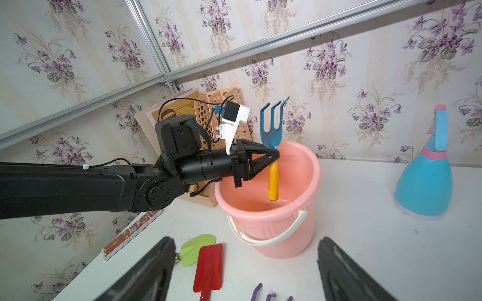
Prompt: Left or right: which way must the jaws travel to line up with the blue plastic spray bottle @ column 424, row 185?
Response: Right.

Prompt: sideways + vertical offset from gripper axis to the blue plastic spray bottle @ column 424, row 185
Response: 14.3in right and 4.9in down.

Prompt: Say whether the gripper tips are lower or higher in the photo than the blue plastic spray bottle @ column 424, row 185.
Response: Lower.

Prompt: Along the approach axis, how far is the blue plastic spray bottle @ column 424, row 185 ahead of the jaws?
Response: 8.4in.

